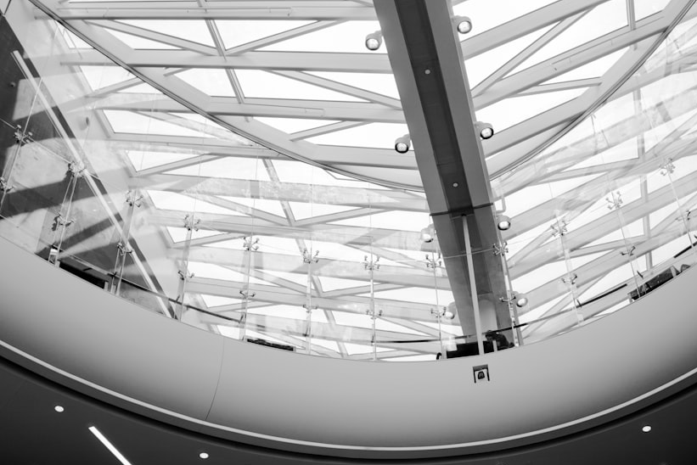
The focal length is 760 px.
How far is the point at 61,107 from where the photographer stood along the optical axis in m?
13.0

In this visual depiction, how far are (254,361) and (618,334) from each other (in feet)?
18.3

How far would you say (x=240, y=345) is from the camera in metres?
12.1

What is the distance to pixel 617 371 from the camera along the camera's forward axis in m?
11.1

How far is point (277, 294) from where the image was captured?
42.7 ft

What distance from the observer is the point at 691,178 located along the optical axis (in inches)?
456

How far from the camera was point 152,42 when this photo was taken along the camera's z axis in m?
17.1

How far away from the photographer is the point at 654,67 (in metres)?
13.8

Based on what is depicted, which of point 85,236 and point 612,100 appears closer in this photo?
point 85,236

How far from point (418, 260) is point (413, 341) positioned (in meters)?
1.83

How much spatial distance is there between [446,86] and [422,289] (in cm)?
369

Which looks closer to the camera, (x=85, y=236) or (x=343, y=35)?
(x=85, y=236)

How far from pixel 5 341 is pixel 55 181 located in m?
2.82

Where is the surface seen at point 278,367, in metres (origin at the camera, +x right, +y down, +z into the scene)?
(-1.11, 2.14, 12.08)

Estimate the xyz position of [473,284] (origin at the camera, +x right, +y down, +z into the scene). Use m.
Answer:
(2.22, 0.93, 13.50)

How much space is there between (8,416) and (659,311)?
31.7ft

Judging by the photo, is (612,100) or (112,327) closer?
(112,327)

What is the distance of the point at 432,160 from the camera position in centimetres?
1550

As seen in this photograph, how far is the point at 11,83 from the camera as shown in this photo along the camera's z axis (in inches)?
492

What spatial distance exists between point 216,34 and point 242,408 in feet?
28.0

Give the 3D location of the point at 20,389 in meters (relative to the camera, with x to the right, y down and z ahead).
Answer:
(-4.54, 2.18, 10.66)
